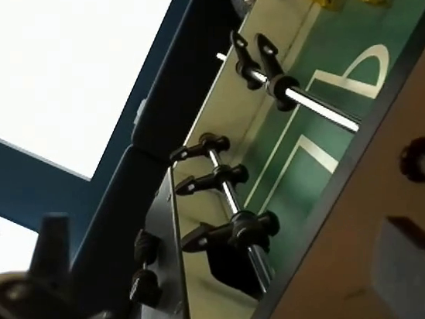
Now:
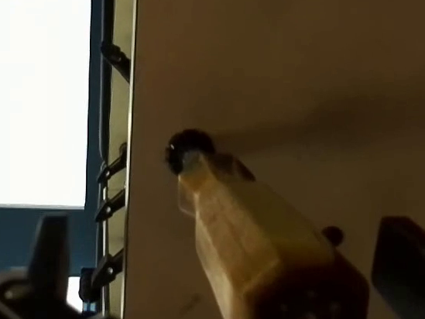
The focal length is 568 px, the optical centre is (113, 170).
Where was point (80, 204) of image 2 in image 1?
[88, 173]
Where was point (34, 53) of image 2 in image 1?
[104, 17]
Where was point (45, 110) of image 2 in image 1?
[92, 75]
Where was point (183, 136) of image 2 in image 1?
out of view
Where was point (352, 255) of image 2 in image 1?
out of view
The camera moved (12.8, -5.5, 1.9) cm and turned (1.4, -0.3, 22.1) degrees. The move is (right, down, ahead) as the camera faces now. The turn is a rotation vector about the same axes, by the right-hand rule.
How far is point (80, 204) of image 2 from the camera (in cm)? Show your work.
Match in image 1: (88, 173)
Lens distortion: small
With the camera's turn undone = (88, 173) rotated by (-1.4, 0.3, -22.1) degrees = (97, 195)
Parallax in x = 97 - 80 = 17 px
Pixels from centre = 97 - 113 = -16 px
Depth = (focal length × move right - pixels from centre × move ahead) / parallax = (568 × 12.8 - (-16) × 1.9) / 17 = (7270.4 - (-30.4)) / 17 = 7300.8 / 17 = 429.5 cm
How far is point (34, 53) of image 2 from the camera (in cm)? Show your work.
Match in image 1: (104, 17)
Lens distortion: small
With the camera's turn undone = (104, 17) rotated by (-1.4, 0.3, -22.1) degrees = (53, 45)
Parallax in x = 53 - 34 = 19 px
Pixels from centre = 53 - 113 = -60 px
Depth = (focal length × move right - pixels from centre × move ahead) / parallax = (568 × 12.8 - (-60) × 1.9) / 19 = (7270.4 - (-114)) / 19 = 7384.4 / 19 = 388.7 cm
